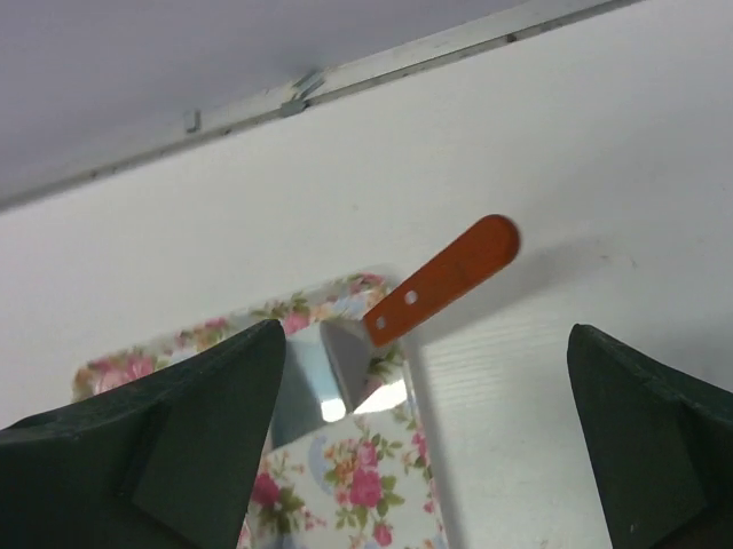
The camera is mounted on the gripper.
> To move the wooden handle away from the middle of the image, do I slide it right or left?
Right.
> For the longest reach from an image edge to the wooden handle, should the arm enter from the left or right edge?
Left.
